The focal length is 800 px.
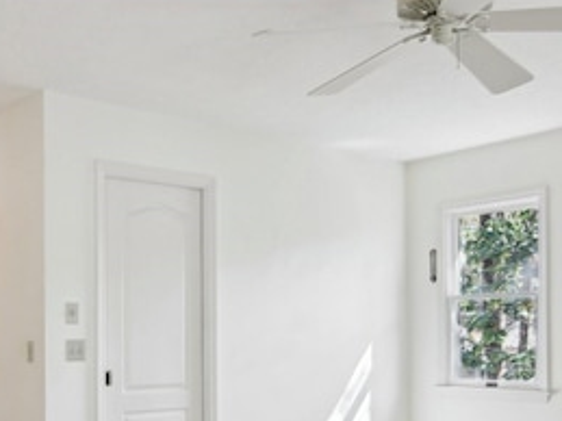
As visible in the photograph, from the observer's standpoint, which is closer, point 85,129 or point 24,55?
point 24,55

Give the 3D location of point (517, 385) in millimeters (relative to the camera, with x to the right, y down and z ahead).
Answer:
(1601, 1199, 5506)

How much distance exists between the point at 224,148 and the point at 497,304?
2.24 meters

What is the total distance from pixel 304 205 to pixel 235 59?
1860 millimetres

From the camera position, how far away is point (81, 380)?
13.9 ft

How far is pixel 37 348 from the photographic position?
4.18 metres

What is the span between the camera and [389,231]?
6.16 metres

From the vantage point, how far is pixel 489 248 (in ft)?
19.2

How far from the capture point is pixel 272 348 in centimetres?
521

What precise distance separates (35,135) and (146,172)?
0.68m

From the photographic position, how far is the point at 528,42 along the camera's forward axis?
151 inches

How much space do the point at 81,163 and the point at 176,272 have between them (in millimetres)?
888

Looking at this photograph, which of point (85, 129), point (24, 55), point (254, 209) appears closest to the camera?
point (24, 55)

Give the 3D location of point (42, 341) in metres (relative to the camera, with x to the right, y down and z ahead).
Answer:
(-1.28, 0.70, 4.15)

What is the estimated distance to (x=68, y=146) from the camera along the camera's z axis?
4.38 metres

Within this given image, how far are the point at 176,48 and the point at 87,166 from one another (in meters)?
1.05

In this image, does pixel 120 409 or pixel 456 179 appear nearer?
pixel 120 409

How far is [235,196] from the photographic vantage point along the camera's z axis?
515cm

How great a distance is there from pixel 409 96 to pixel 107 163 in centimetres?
172

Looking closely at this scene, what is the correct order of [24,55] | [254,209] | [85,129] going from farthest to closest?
[254,209], [85,129], [24,55]

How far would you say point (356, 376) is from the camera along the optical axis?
226 inches

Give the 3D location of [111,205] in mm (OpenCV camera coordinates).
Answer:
(-974, -27, 4557)
